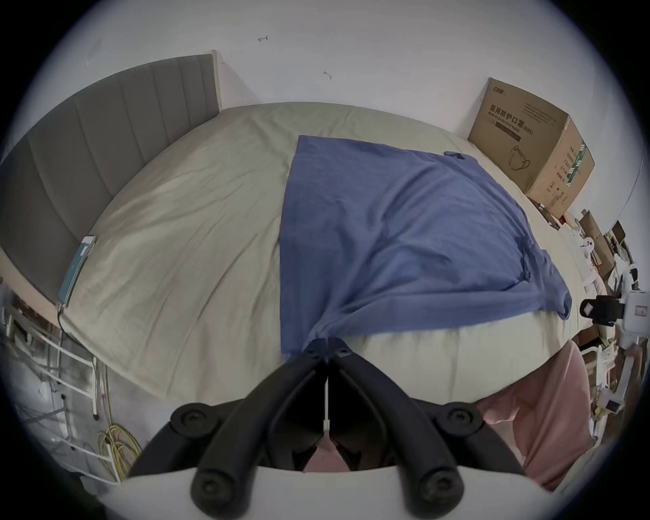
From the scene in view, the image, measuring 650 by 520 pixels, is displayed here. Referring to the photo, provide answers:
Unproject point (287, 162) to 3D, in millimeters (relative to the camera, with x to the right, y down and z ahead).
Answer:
(-72, -191, 338)

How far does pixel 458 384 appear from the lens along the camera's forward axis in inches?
5.49

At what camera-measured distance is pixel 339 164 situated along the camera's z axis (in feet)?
1.141

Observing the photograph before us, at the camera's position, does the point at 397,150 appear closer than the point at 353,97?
Yes

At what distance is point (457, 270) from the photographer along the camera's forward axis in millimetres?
219

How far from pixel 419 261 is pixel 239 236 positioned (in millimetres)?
228

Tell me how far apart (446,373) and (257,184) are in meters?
0.366

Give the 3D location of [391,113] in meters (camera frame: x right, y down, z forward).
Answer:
(0.353, -0.787, 0.793)

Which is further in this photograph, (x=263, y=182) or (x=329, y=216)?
(x=263, y=182)

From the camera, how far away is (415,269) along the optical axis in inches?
8.41

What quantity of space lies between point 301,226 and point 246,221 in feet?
0.247

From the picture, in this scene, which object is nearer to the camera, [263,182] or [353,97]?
[263,182]

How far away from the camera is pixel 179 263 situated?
19.5 cm

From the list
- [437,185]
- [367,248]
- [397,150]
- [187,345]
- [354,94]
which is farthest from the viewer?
[354,94]

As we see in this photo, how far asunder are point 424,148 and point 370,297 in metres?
0.558

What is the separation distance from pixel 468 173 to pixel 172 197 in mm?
694

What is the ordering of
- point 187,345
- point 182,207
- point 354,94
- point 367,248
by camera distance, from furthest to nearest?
1. point 354,94
2. point 182,207
3. point 367,248
4. point 187,345

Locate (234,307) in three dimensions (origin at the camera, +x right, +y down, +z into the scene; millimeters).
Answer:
(-90, 46, 174)

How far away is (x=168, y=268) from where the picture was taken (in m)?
0.190

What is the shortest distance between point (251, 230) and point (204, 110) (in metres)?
0.878

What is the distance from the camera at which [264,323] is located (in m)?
0.169

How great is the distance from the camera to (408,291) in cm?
19.1

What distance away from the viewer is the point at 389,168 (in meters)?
0.361
